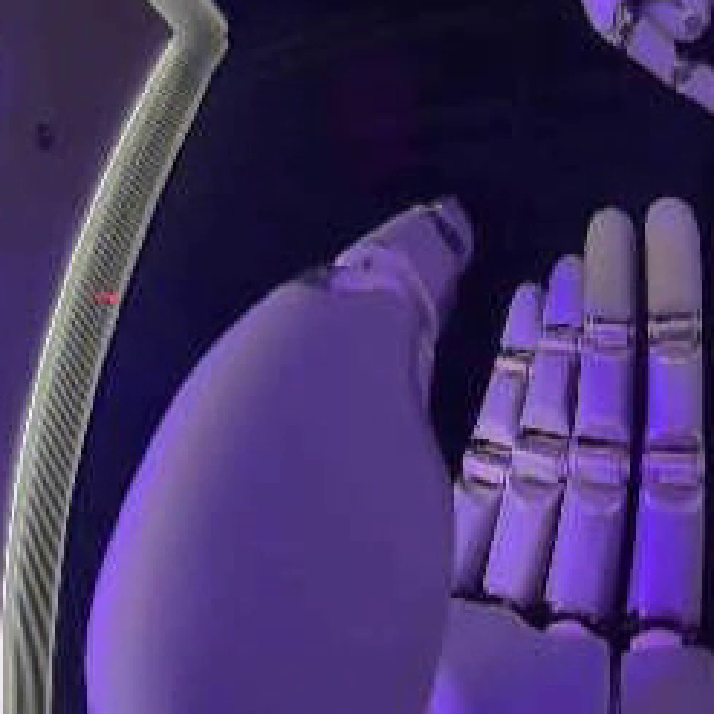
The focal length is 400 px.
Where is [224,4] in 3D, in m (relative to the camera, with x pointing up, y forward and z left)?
(1.144, 1.324, 0.570)

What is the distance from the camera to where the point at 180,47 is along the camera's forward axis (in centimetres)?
124.9

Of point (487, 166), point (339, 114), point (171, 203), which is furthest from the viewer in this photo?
point (171, 203)

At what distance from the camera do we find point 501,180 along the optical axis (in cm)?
66.2

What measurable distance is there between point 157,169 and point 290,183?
65.2 cm

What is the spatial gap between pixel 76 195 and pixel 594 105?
1.447m

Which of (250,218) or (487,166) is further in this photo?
(250,218)

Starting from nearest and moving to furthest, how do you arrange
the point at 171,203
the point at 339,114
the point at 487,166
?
the point at 487,166
the point at 339,114
the point at 171,203

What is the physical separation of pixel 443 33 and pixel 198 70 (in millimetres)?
966

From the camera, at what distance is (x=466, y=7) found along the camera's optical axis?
82.6 cm

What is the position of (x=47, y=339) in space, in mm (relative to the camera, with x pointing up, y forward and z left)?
(47, 1015, 963)

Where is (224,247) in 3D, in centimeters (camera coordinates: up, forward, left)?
(22.2, 96.0, 33.9)

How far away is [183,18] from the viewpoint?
1.233 metres

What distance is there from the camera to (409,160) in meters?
0.766

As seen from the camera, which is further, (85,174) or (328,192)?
(85,174)

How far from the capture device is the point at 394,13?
0.934 metres

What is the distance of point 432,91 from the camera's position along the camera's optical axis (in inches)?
31.16

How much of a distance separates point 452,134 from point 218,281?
0.605 meters

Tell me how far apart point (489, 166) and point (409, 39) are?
17.14 inches

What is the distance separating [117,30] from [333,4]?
780 millimetres

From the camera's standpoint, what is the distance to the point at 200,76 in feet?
4.259

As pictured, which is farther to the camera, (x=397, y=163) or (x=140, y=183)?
(x=140, y=183)

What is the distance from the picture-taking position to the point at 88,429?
1082 mm
